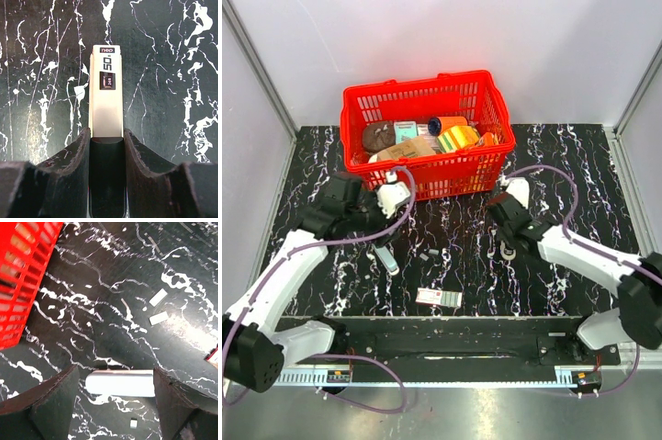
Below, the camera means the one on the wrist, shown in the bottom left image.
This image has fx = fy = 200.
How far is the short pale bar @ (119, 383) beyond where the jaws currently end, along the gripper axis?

53 mm.

